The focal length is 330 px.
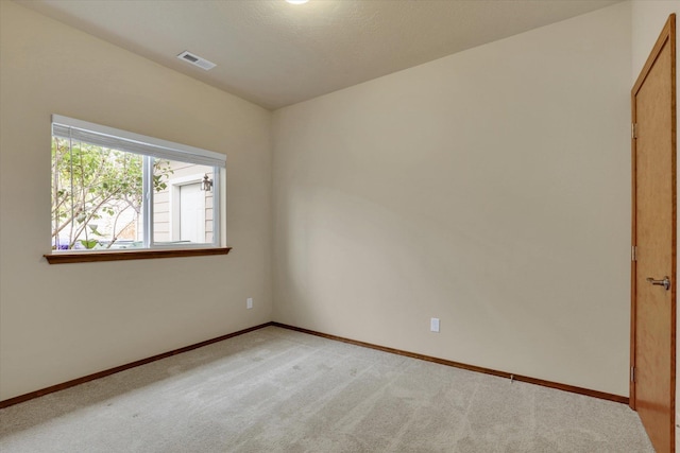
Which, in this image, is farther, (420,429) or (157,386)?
(157,386)

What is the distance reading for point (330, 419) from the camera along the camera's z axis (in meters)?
2.07

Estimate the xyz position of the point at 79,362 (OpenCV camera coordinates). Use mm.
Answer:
(-2009, 1047, 2553)

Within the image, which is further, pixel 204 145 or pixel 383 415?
pixel 204 145

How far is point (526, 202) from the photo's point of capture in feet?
8.41

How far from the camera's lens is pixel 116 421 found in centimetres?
204

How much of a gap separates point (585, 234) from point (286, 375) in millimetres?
2497

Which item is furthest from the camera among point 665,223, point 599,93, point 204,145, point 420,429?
point 204,145

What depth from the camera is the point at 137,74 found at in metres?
2.91

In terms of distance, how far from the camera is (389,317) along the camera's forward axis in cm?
324

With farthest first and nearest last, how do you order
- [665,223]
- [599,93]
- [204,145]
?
1. [204,145]
2. [599,93]
3. [665,223]

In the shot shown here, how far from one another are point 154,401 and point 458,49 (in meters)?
3.58

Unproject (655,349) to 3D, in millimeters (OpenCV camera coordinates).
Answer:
(1664, 651, 1751)

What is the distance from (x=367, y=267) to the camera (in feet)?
11.1

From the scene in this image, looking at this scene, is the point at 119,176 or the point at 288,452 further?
the point at 119,176

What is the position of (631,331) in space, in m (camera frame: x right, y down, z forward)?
(1.92, 0.69, 2.19)

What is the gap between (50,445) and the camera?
1.82 metres

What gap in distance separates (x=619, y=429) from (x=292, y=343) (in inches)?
104

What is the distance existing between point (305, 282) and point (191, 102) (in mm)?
2276

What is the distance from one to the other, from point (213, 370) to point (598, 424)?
108 inches

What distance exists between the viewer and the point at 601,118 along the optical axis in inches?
90.7

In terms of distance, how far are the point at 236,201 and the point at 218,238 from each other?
1.53 feet

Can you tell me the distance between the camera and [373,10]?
232 cm
